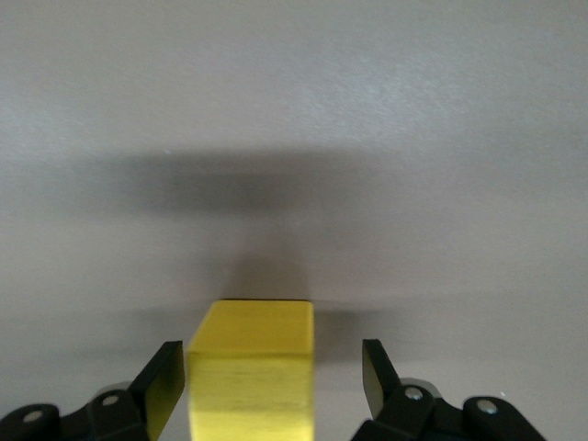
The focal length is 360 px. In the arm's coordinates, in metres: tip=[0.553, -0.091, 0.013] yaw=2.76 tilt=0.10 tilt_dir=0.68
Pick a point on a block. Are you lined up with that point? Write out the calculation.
Block: at (250, 357)
Spot straight below the gripper: (272, 351)
Offset right in the image ≈ -0.006 m
Offset up in the image ≈ 0.014 m
Image right, in the arm's axes = (cos(yaw), sin(yaw)) = (cos(2.76), sin(2.76)) = (-0.928, 0.372)
Image up, in the arm's axes = (-sin(yaw), cos(yaw)) = (-0.372, -0.928)
Move = offset right * image right + offset up * image up = -0.006 * (-0.928, 0.372) + 0.014 * (-0.372, -0.928) = (0.000, -0.015) m
Goal = tip + move = (0.553, -0.091) + (0.000, -0.015) = (0.553, -0.106) m
Length of the move = sqrt(0.000^2 + (-0.015)^2) = 0.015 m
Lined up (within 0.02 m)? 0.015 < 0.02, so yes
